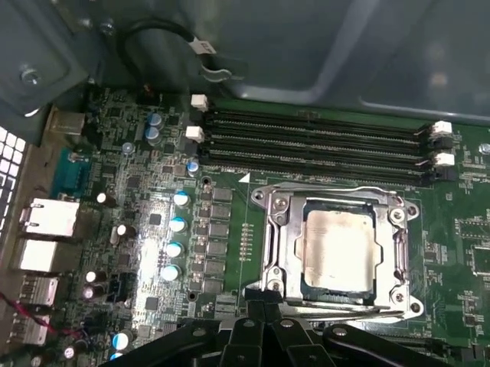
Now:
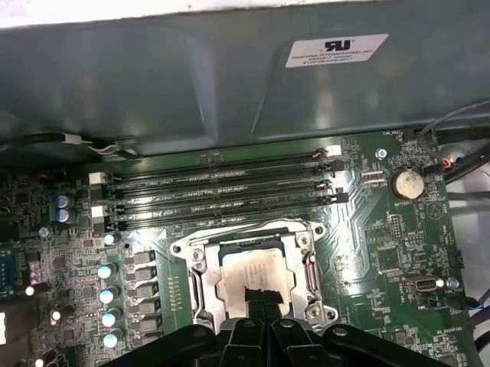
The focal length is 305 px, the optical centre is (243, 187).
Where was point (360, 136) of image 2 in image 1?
[463, 127]
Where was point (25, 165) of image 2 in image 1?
[134, 71]
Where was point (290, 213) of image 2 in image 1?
[382, 187]
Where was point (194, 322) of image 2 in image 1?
[262, 278]
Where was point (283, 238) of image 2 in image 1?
[375, 208]
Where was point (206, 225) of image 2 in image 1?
[292, 179]
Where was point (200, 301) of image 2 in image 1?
[274, 255]
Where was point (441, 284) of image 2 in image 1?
out of view
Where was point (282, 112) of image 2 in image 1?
[415, 59]
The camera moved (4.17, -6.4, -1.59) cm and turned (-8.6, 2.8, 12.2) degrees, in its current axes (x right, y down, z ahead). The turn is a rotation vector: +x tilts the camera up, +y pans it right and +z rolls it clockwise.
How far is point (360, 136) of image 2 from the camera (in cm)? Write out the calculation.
Same point in image 1: (463, 127)
Lens distortion: small
Without the rotation = (463, 127) rotated by (8.6, -2.8, -12.2) degrees = (429, 35)
Shift in y = 35 − 136 = -101 px
Pixels from centre = 35 − 187 = -152 px
Depth = (focal length × move down − pixels from centre × move ahead) / shift = (305 × (-6.4) − (-152) × (-1.59)) / (-101) = (-1952 − 241.68) / (-101) = -2193.68 / (-101) = 21.7 cm
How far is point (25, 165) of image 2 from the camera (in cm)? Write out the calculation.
Same point in image 1: (134, 71)
Lens distortion: small
Without the rotation = (134, 71) rotated by (8.6, -2.8, -12.2) degrees = (80, 43)
Shift in y = 43 − 165 = -122 px
Pixels from centre = 43 − 187 = -144 px
Depth = (focal length × move down − pixels from centre × move ahead) / shift = (305 × (-6.4) − (-144) × (-1.59)) / (-122) = (-1952 − 228.96) / (-122) = -2180.96 / (-122) = 17.9 cm
